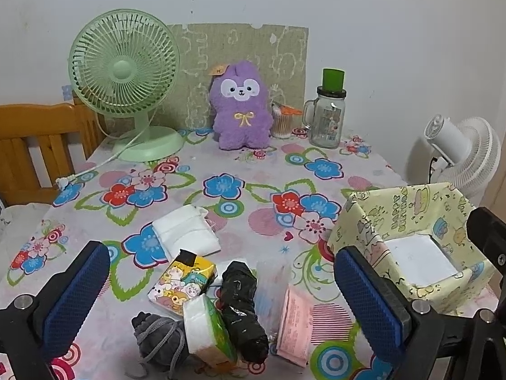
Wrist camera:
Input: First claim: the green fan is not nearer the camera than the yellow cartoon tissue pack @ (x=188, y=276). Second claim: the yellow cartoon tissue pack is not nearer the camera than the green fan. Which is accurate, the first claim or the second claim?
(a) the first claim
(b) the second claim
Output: (a) the first claim
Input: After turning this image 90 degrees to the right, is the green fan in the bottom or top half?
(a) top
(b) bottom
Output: (a) top
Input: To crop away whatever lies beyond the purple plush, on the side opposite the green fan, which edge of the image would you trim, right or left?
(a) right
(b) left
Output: (a) right
